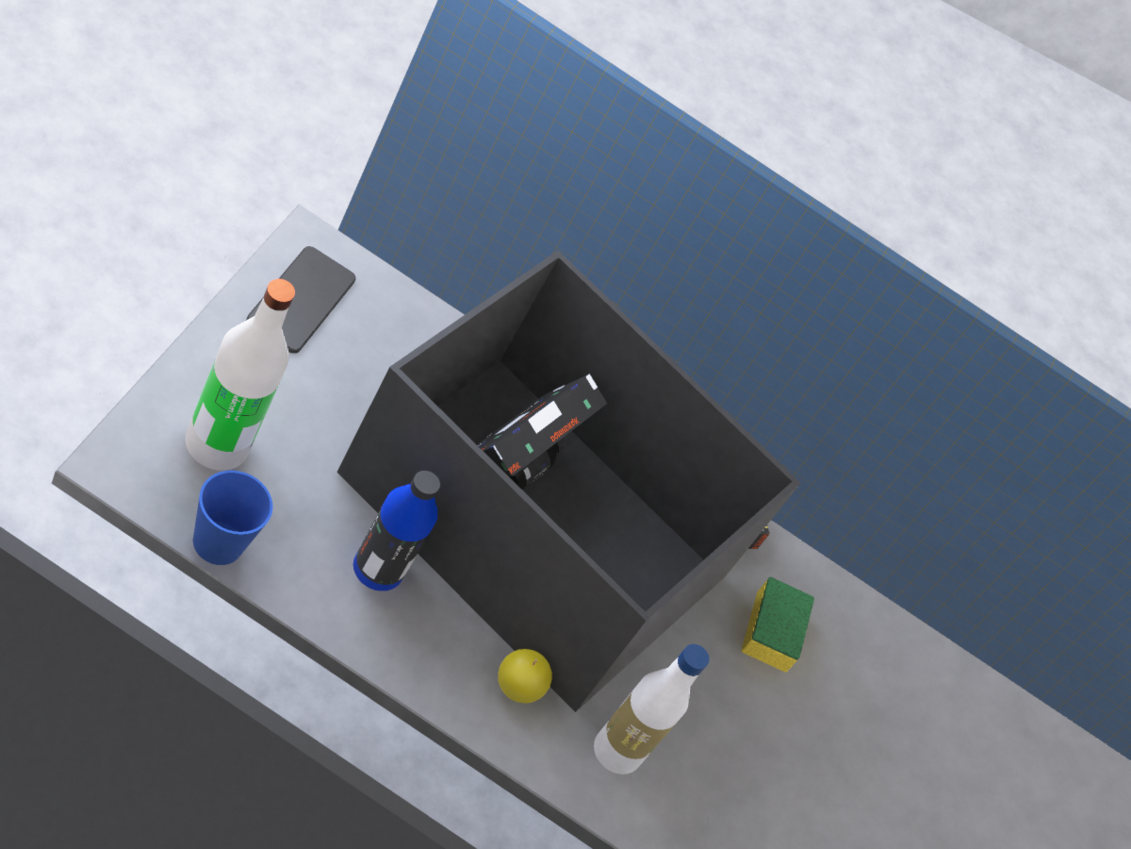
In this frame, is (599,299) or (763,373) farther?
(763,373)

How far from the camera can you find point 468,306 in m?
3.294

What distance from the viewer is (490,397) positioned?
9.167 ft

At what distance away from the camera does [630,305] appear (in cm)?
314.2

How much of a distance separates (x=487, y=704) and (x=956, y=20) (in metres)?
2.968

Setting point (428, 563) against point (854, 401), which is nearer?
point (428, 563)

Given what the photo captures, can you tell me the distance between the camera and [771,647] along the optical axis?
8.825 feet

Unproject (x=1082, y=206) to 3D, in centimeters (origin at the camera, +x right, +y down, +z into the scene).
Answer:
(112.0, -47.3, 486.4)

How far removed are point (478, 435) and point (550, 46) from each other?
0.531 metres

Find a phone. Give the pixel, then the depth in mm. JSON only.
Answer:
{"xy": [312, 294], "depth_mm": 2779}

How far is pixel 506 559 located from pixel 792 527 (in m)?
0.861

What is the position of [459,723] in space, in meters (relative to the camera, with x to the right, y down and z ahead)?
(-0.119, 0.335, 2.523)

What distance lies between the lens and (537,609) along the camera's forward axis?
8.311 ft

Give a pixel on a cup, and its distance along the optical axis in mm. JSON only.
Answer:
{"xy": [230, 515], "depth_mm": 2546}

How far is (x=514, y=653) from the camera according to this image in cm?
254.6

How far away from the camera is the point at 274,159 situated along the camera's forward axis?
412.9 centimetres

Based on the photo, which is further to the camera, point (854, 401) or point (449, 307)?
point (854, 401)

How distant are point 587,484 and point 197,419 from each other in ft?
1.648

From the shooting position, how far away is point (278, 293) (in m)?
2.384
